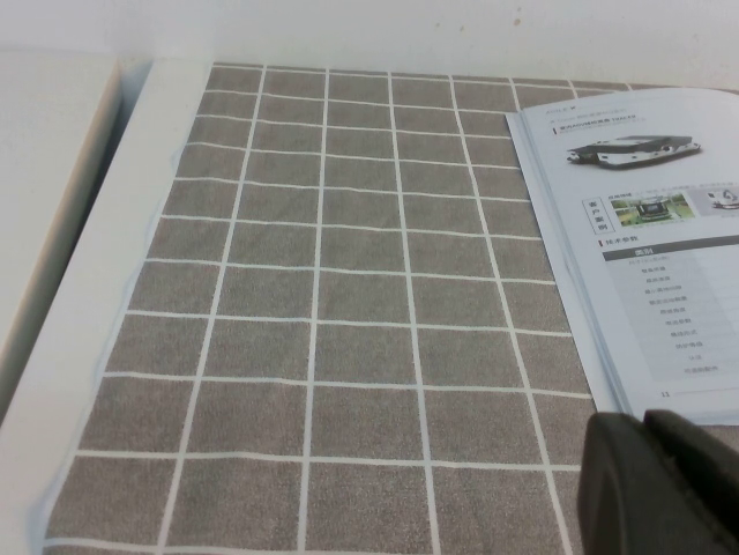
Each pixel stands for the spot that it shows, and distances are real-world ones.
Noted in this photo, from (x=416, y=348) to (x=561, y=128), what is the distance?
0.816ft

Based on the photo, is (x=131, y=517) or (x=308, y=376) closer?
(x=131, y=517)

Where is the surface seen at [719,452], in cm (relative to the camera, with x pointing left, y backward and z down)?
(-4.8, -9.5, 2.2)

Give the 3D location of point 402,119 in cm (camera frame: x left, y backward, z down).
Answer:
(-2.7, -51.2, -12.3)

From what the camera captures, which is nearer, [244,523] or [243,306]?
[244,523]

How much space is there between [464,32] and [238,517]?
42.7cm

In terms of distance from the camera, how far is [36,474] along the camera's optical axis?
0.271m

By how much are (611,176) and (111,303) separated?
1.024ft

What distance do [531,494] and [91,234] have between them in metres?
0.265

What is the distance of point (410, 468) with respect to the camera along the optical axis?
0.286 metres

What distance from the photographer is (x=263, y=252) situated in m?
0.384

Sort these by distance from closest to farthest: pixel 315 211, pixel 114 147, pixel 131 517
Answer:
pixel 131 517 < pixel 315 211 < pixel 114 147

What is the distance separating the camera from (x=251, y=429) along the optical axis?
11.59 inches

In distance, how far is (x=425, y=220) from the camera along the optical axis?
16.49 inches

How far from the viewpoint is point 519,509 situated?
0.276 metres

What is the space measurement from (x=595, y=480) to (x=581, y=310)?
0.897 feet

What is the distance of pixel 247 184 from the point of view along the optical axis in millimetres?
432

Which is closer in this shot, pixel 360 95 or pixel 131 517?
pixel 131 517

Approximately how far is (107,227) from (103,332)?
8.3 cm

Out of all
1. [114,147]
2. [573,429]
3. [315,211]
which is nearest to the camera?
[573,429]

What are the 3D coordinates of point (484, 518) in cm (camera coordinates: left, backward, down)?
(-4.6, -27.1, 9.0)

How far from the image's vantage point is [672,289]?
0.370 meters

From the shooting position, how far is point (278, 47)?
1.820 feet
